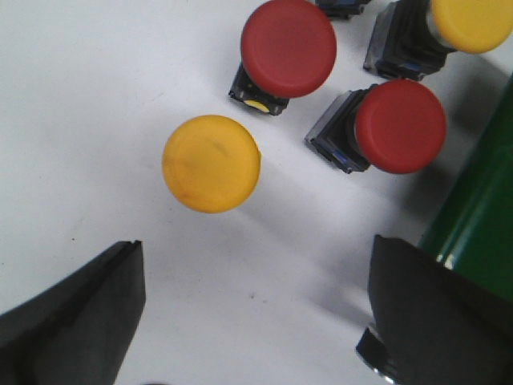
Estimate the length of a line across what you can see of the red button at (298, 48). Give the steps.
True size ≈ 3.8 cm
Opposite edges: (241, 48), (336, 48)
Apparent size = 336 − 241 = 95 px
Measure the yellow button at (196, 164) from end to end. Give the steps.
True size ≈ 3.8 cm
Opposite edges: (162, 164), (260, 164)
Apparent size = 260 − 162 = 98 px
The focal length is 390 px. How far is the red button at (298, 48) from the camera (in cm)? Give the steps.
Distance = focal length × true size / apparent size = 390 × 3.8 / 95 = 15.6 cm
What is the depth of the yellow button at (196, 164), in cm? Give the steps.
Distance = focal length × true size / apparent size = 390 × 3.8 / 98 = 15.1 cm
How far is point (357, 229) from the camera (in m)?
0.24
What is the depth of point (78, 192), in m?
0.22
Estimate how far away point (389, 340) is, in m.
0.10
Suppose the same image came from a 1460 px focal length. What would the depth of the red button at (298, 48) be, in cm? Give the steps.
Distance = focal length × true size / apparent size = 1460 × 3.8 / 95 = 58.4 cm
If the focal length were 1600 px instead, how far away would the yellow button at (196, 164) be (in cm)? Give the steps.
Distance = focal length × true size / apparent size = 1600 × 3.8 / 98 = 62.0 cm
